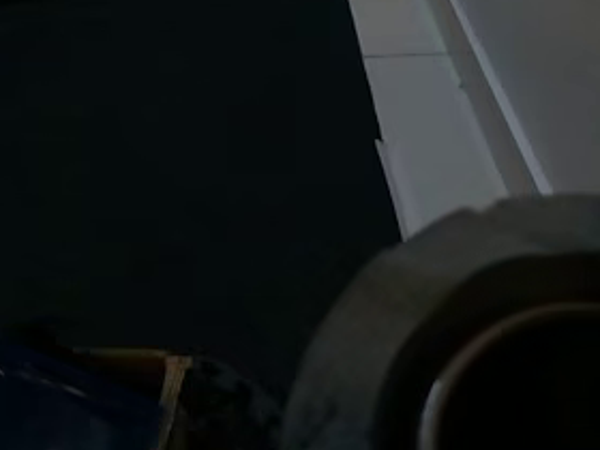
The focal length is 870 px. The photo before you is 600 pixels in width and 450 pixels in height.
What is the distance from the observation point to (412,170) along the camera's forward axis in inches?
48.94

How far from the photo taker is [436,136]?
4.276 feet

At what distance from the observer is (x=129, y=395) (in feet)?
2.439

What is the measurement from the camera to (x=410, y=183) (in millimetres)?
1222

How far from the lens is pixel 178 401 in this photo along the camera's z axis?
30.43 inches

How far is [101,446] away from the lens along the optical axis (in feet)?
2.421

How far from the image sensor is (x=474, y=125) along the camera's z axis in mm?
1316

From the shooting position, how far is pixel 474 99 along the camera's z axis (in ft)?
4.384

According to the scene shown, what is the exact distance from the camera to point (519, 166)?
1145mm
